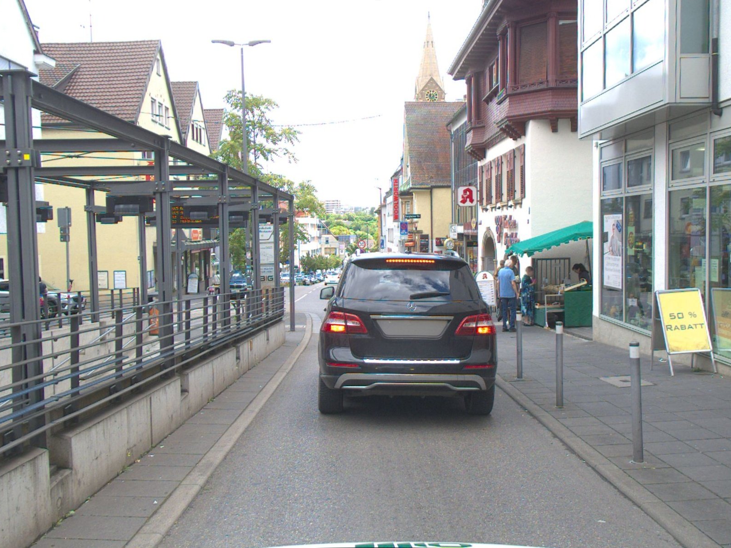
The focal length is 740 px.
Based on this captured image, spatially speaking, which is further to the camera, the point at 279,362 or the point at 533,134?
the point at 533,134

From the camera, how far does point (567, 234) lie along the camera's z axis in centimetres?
1875

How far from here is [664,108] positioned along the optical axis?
10371 millimetres

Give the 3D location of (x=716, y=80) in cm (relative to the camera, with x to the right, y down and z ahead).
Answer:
(478, -252, 996)

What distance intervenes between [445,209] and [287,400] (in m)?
49.0

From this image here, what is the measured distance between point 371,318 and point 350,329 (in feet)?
0.82

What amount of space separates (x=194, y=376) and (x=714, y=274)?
23.7ft

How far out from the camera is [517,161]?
76.3 ft

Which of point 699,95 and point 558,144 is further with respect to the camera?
point 558,144

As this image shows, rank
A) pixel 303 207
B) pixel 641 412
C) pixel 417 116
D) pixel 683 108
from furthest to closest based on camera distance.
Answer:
pixel 417 116 → pixel 303 207 → pixel 683 108 → pixel 641 412

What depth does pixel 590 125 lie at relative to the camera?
13518 mm

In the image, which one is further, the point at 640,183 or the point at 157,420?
the point at 640,183

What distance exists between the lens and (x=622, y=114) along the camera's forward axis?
38.7 ft

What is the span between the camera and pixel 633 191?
13.2 metres

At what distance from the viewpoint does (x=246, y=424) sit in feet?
24.7

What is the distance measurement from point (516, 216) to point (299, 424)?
56.0ft

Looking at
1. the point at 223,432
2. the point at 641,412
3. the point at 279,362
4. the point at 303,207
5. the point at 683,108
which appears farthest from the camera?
the point at 303,207

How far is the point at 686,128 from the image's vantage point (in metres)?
11.1

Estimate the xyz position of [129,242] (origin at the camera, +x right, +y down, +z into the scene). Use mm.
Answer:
(-12055, -1527, 37820)

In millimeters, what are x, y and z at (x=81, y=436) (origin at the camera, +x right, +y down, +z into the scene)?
(-1807, 984, 4723)

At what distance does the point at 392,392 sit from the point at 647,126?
754cm

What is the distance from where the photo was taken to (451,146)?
5405 cm

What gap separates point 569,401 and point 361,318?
297 cm
